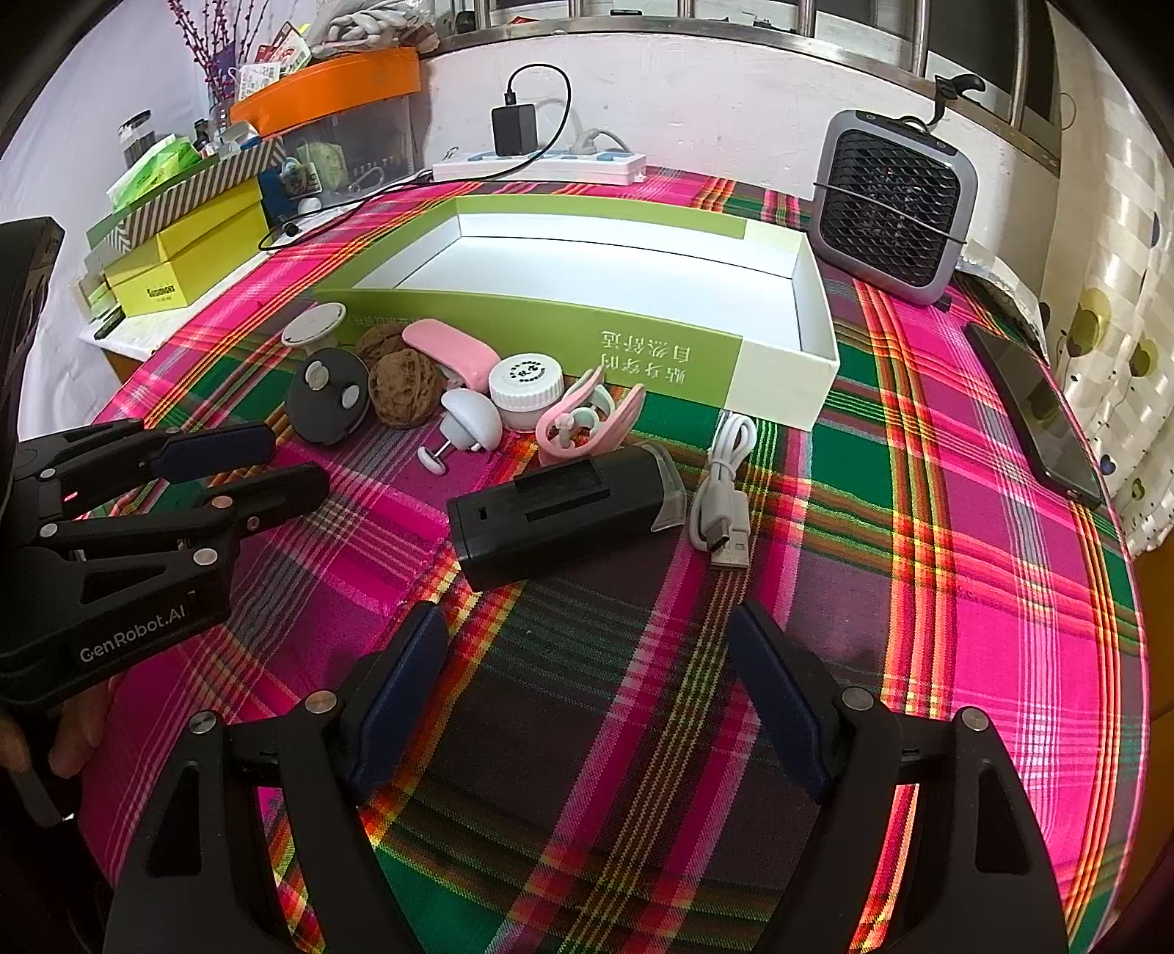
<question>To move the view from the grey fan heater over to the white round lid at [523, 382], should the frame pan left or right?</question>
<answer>left</answer>
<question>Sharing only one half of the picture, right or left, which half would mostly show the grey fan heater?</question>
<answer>right</answer>
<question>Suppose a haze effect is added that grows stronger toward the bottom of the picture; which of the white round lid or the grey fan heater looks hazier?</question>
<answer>the white round lid</answer>
